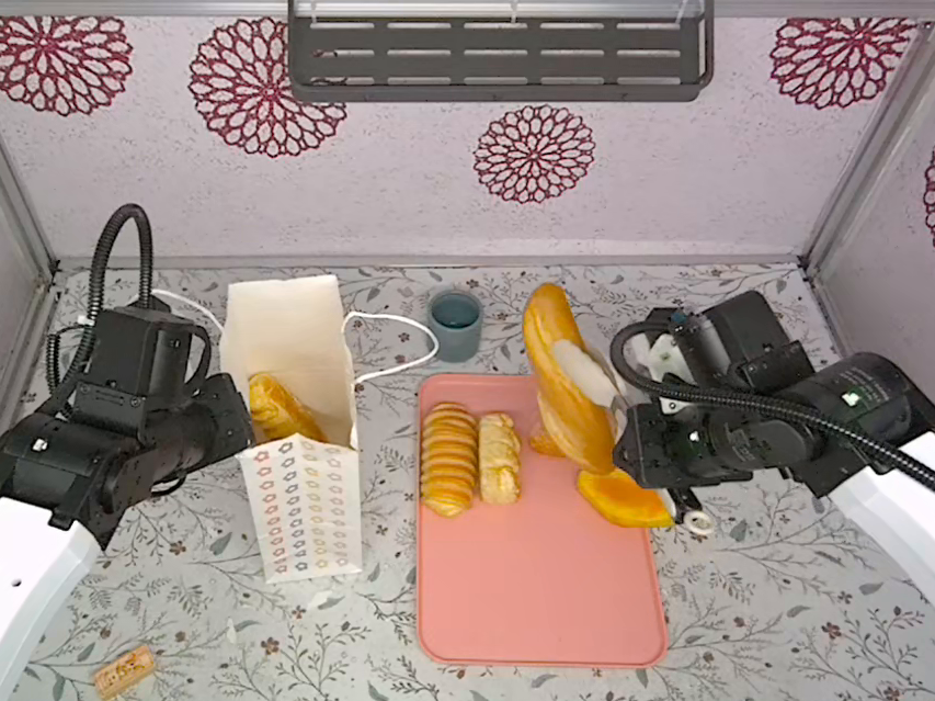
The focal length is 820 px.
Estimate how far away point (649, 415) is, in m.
0.648
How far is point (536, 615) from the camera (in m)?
0.876
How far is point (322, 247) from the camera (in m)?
1.267
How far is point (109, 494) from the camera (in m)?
0.490
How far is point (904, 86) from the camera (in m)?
1.035
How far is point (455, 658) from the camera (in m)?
0.858
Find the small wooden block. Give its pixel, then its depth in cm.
(138, 665), 84.6 cm
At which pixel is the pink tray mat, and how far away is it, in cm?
(537, 577), 89.7 cm
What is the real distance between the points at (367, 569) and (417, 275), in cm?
47.7
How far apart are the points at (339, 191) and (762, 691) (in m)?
0.817
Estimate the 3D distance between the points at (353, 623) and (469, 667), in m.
0.133
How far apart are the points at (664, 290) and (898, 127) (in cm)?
36.0
